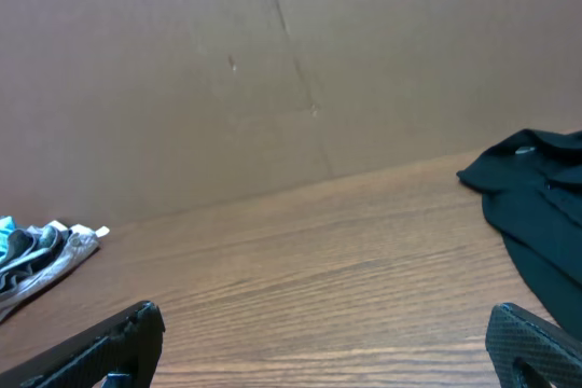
[request] Give me the fingertip distance to the T-shirt near column 576, row 188. Reply in plain English.
[reply] Straight-line range from the fingertips to the T-shirt near column 576, row 188: 398 mm.
